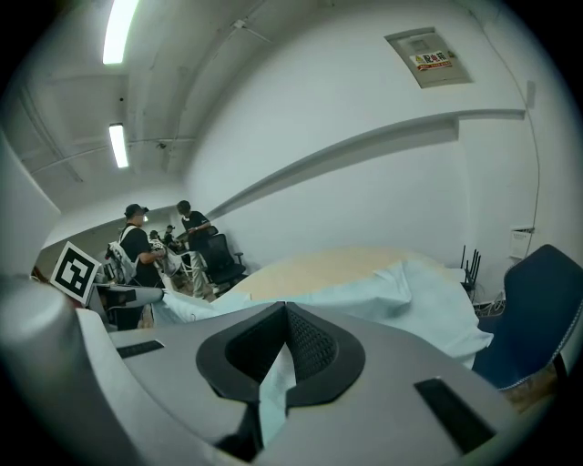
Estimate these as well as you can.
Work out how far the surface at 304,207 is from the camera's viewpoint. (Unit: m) 1.382m
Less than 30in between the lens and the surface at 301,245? No
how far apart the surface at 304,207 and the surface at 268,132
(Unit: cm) 85.0cm
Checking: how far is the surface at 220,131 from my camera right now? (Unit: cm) 158.3cm
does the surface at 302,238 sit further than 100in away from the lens No
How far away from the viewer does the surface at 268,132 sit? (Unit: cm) 117.7cm
